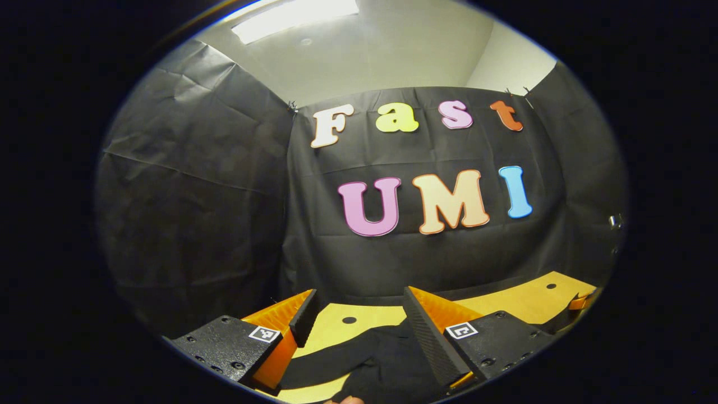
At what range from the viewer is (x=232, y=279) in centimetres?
49.6

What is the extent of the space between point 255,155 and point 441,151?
2.981ft

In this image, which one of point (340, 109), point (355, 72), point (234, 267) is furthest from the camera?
point (355, 72)

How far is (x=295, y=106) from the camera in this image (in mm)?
1153

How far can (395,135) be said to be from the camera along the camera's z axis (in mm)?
856

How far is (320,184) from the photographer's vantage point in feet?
3.139

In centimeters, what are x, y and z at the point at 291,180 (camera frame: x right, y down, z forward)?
(-40.5, -16.4, 102.0)

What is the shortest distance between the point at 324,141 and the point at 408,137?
0.489 m

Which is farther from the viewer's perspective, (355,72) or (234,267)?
(355,72)

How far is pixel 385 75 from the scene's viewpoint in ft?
5.315

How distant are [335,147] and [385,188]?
41.1 centimetres

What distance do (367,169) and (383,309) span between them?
2.388 ft

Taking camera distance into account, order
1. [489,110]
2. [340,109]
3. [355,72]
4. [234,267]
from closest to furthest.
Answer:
[234,267], [489,110], [340,109], [355,72]

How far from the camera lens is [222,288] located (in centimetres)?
42.9

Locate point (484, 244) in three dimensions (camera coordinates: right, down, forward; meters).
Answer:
(0.583, 0.214, 0.656)

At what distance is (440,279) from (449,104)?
1075 mm

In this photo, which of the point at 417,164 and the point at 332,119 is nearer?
the point at 417,164

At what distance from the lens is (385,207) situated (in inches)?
31.81

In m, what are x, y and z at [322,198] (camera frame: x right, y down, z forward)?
(-0.194, -0.035, 0.931)

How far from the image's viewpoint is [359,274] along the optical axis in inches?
31.76

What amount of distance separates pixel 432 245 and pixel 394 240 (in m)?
0.175

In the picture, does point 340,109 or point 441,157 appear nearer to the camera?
point 441,157

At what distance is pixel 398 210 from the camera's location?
2.596 feet
